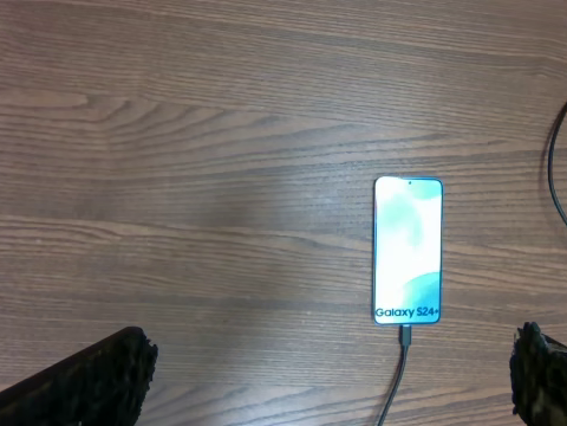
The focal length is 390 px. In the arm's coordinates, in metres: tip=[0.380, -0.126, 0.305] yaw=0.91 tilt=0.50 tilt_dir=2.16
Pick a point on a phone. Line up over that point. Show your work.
Phone: pixel (409, 197)
Where the gripper would land: (286, 250)
Gap right in the image ≈ 0.131 m
Gap up in the image ≈ 0.058 m
Image right, in the arm's axes = (cos(yaw), sin(yaw)) = (cos(0.91), sin(0.91)) = (0.614, 0.790)
Image up, in the arm's axes = (-sin(yaw), cos(yaw)) = (-0.790, 0.614)
Move = gap right · image right + gap up · image up = 0.131 · (0.614, 0.790) + 0.058 · (-0.790, 0.614) = (0.035, 0.139) m
Target = tip + move = (0.380, -0.126) + (0.035, 0.139) = (0.415, 0.013) m
Distance to move = √(0.035² + 0.139²) = 0.143 m
Lined up to begin with (within 0.02 m)? 0.143 ≥ 0.02, so no
